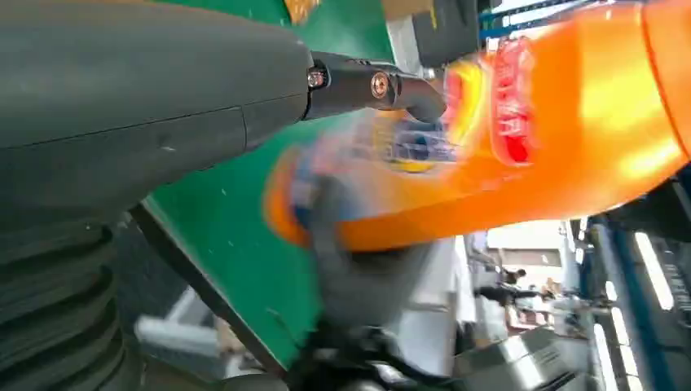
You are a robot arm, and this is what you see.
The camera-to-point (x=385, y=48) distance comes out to 78.3 cm.
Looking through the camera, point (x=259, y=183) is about 40.7 cm away.
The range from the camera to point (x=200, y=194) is 33.3 cm.
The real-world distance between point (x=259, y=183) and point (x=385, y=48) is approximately 52.6 cm.
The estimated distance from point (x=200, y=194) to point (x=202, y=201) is 0.8 cm.
